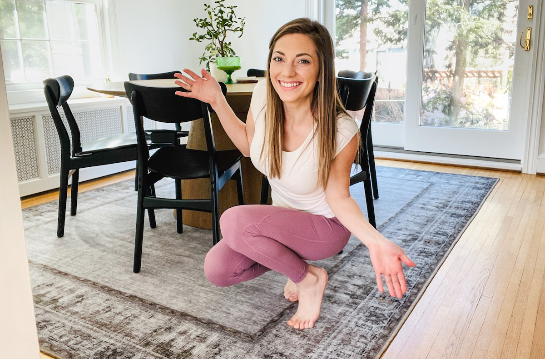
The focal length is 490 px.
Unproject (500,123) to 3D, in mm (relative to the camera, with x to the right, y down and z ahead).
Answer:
(1891, -465, 4023)

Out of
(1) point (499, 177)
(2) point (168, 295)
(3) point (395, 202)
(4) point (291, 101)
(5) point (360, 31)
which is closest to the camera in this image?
(4) point (291, 101)

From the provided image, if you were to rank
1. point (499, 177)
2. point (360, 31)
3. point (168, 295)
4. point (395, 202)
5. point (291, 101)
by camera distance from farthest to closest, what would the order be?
point (360, 31) > point (499, 177) > point (395, 202) > point (168, 295) > point (291, 101)

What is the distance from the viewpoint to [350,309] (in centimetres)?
182

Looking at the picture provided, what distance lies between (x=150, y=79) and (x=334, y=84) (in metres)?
2.23

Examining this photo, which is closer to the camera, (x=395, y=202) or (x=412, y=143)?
(x=395, y=202)

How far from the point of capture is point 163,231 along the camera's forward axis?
271cm

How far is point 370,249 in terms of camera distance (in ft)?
4.24

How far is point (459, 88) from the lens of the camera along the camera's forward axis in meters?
4.15

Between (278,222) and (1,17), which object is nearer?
(278,222)

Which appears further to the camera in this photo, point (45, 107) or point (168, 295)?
point (45, 107)

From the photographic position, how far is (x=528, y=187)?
347cm

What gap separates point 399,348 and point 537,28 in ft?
10.3

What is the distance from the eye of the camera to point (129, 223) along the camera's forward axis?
9.29 ft

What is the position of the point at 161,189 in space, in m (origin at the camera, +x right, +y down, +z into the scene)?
(-0.82, 0.07, 3.55)

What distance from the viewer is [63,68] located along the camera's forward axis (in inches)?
154

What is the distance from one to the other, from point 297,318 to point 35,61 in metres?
3.07

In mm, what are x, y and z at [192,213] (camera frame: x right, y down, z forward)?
(-458, 193, 2775)

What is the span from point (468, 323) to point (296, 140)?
89 cm

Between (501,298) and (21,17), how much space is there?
3598mm

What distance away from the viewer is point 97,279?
2.11 metres

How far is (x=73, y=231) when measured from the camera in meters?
2.71

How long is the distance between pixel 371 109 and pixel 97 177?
7.82 feet
